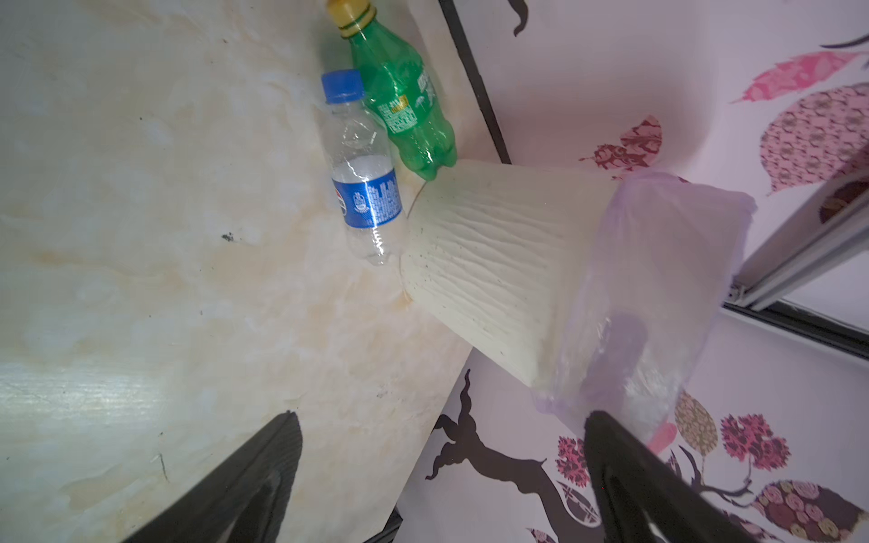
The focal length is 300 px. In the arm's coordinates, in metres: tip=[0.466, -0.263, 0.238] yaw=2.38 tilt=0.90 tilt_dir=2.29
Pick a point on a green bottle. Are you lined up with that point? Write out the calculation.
Green bottle: pixel (404, 103)
Going straight down, the gripper lands at: (187, 227)
Offset right in the image ≈ 0.159 m
Offset up in the image ≈ 0.066 m
Image right, in the arm's axes = (cos(yaw), sin(yaw)) = (cos(2.38), sin(2.38)) = (-0.724, 0.690)
Image up, in the arm's axes = (-sin(yaw), cos(yaw)) = (-0.690, -0.724)
Move = offset right · image right + offset up · image up = 0.159 · (-0.724, 0.690) + 0.066 · (-0.690, -0.724) = (-0.161, 0.062) m
Target = tip + move = (0.466, -0.263) + (-0.161, 0.062) = (0.305, -0.201) m
Distance to move = √((-0.161)² + 0.062²) = 0.173 m
Lined up (within 0.02 m)? 0.173 ≥ 0.02, so no
